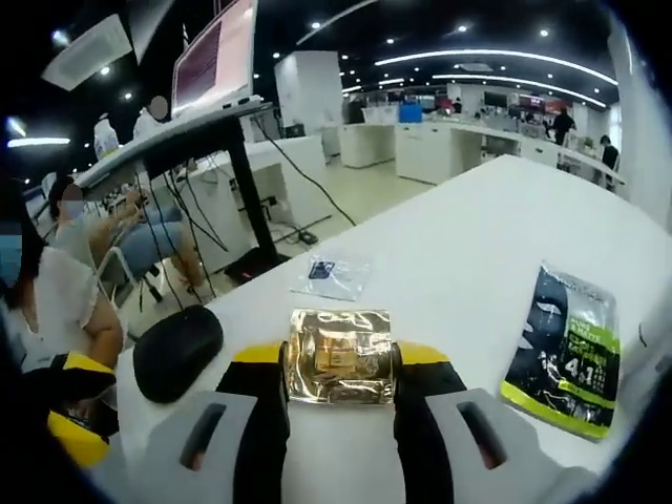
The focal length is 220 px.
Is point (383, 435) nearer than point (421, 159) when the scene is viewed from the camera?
Yes

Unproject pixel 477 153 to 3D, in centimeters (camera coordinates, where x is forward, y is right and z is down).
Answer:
(232.7, 179.2, -121.9)

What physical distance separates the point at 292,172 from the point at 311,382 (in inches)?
66.91

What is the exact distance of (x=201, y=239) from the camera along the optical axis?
131.4 centimetres

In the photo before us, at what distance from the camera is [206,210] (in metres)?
1.267

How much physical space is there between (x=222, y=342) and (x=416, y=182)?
267.2 cm

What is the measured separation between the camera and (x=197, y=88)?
0.896ft

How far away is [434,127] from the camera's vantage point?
6.453 feet

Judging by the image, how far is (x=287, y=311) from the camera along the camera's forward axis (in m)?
0.176

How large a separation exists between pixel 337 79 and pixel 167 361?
4.884m

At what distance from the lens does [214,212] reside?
4.293ft

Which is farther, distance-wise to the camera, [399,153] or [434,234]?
[399,153]

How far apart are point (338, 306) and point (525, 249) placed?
0.219 meters

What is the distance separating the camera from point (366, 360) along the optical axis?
99 mm

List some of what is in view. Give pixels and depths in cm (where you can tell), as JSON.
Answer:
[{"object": "white table", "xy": [473, 226], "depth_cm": 24.5}, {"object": "small clear packet", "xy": [334, 274]}, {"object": "seated person", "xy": [63, 305]}, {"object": "shiny gold sachet", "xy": [340, 344], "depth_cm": 10.9}, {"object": "dark green sachet", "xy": [562, 347]}]

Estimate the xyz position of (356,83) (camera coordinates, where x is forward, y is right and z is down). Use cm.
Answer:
(430.0, 38.9, -394.1)

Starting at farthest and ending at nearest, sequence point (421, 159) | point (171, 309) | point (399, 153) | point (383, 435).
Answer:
point (399, 153)
point (421, 159)
point (171, 309)
point (383, 435)

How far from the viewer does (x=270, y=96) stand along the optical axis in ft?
12.945
